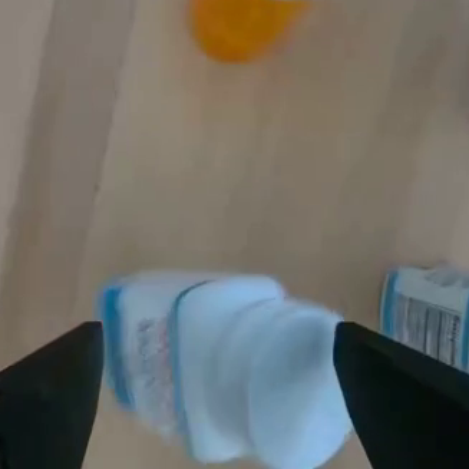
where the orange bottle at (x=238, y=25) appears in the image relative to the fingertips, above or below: above
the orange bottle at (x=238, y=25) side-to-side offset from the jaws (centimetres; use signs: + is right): 1.0
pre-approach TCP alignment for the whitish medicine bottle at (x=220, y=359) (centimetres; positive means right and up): (-0.1, -0.9)
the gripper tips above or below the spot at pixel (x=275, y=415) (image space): above
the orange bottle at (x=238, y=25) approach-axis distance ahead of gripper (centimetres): 9.6
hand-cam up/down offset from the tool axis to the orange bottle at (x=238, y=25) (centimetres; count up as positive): 7.8
